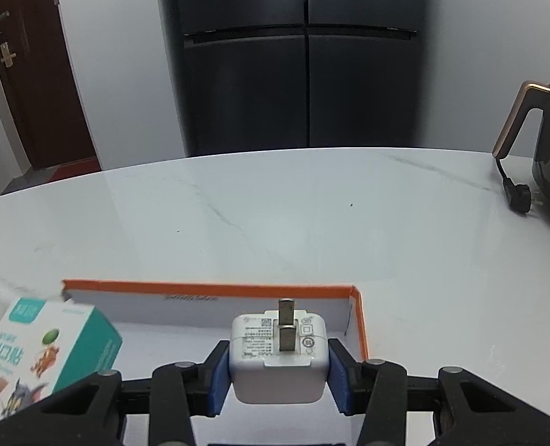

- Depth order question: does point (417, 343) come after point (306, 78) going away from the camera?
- nope
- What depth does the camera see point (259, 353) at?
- 4.7 inches
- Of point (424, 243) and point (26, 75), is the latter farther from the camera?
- yep
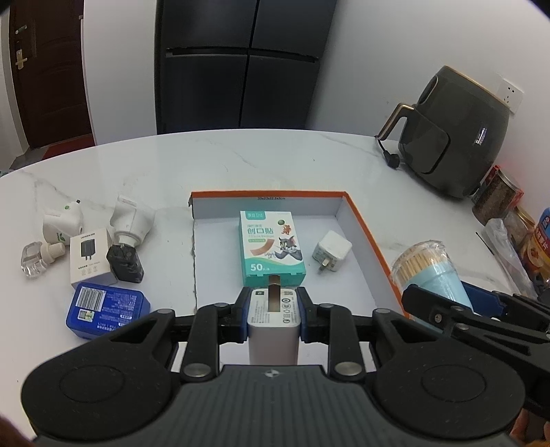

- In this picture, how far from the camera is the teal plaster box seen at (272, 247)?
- 12.1 inches
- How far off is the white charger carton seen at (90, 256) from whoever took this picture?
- 10.1 inches
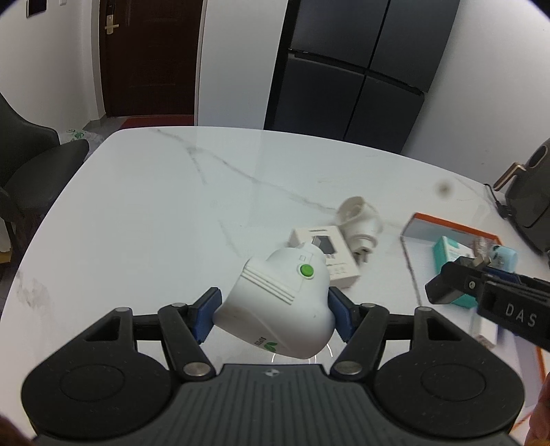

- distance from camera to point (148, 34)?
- 52.0 inches
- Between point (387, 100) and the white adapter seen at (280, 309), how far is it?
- 56.0 inches
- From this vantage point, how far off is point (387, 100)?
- 45.4 inches
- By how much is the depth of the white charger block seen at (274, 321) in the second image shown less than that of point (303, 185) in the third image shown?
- 11.7 inches
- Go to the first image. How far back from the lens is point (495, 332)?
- 9.7 inches
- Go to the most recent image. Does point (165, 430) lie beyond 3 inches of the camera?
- nope
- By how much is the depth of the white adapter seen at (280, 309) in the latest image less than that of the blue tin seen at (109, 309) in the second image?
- 4.1 inches
